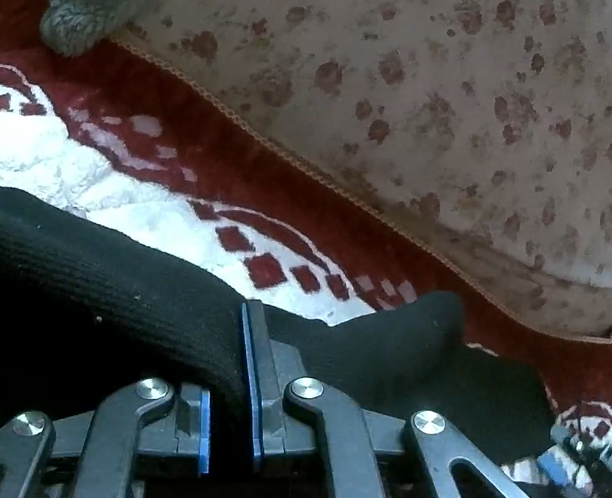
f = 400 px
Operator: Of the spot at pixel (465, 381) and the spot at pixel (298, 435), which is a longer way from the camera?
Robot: the spot at pixel (465, 381)
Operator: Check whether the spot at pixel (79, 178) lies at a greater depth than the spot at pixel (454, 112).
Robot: no
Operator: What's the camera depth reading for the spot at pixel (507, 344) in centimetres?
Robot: 43.0 centimeters
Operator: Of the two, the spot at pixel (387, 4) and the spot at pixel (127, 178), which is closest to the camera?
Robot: the spot at pixel (127, 178)
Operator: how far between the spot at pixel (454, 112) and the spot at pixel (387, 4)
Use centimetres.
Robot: 12.2 centimeters
